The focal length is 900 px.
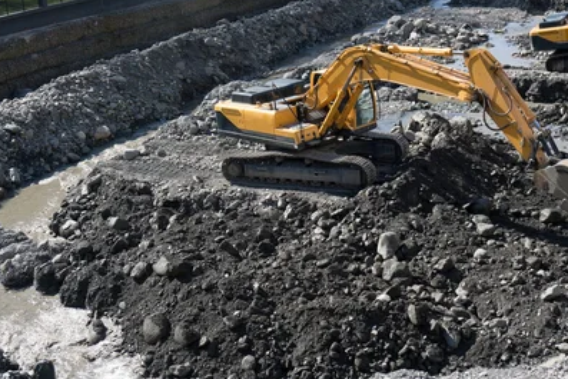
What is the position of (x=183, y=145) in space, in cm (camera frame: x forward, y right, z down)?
(2109, -235, -104)

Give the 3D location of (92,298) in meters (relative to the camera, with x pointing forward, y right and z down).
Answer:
(15.29, -3.24, 1.84)

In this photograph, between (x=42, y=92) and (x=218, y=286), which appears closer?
(x=218, y=286)

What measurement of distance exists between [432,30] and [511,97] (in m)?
20.1

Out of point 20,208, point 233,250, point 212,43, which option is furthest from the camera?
point 212,43

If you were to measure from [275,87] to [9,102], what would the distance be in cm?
1032

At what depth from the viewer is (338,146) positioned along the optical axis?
59.2 ft

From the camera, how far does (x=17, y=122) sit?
77.6 ft

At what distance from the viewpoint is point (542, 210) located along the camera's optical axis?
51.5 feet

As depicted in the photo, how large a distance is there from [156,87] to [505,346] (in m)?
18.0

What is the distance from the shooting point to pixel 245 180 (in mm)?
18385

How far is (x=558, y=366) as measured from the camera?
37.5 feet

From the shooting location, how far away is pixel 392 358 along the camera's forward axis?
40.2 ft

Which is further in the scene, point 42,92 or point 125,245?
point 42,92

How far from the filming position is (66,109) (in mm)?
24718

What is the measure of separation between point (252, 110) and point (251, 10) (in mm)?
25226

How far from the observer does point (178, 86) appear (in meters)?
28.8

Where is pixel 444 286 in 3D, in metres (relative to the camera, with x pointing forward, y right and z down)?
(13.81, 2.47, 1.50)

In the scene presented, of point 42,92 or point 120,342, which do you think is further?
point 42,92

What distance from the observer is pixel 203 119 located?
2262 centimetres

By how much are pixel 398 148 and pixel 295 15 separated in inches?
853

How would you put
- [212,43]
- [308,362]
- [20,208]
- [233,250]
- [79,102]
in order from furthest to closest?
[212,43] → [79,102] → [20,208] → [233,250] → [308,362]

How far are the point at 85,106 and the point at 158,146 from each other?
5.11 m
